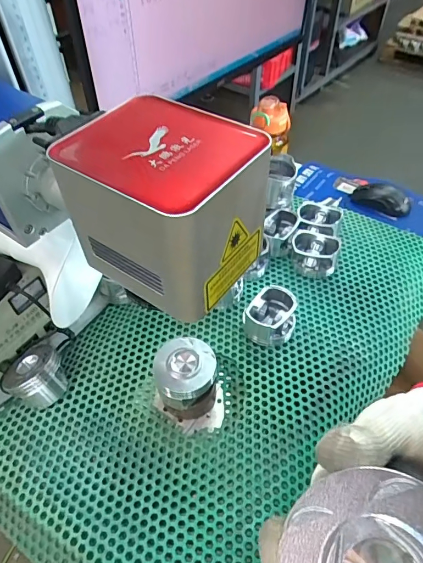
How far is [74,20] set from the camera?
0.448m

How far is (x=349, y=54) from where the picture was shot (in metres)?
2.459

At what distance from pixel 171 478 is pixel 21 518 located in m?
0.175

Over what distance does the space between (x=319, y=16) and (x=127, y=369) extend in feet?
6.514

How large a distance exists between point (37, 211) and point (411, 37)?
8.894ft

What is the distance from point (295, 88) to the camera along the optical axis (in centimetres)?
213.5

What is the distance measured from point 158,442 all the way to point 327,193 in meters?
0.598

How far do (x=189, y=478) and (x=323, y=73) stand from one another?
2.277 metres

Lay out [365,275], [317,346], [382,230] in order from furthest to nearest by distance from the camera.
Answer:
[382,230], [365,275], [317,346]

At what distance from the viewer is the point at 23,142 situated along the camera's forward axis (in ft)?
1.090

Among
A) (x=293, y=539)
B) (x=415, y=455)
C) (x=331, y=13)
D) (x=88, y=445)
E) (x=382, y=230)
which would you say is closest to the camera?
(x=293, y=539)

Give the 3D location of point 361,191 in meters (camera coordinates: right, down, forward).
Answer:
(0.295, -0.177, 0.818)

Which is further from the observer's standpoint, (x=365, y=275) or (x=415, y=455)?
(x=365, y=275)

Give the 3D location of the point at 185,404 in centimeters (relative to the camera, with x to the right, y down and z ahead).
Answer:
(-3.1, 14.7, 49.6)

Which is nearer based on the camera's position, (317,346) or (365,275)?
(317,346)

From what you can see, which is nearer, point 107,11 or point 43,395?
point 107,11

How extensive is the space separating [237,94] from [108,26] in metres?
1.559

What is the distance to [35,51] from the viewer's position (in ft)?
1.478

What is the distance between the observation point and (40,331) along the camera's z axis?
0.591m

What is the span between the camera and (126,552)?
0.431 m

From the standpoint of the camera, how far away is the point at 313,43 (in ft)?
6.438

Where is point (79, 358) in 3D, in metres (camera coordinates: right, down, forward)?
(-0.187, 0.109, 0.590)

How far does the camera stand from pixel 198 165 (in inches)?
9.88
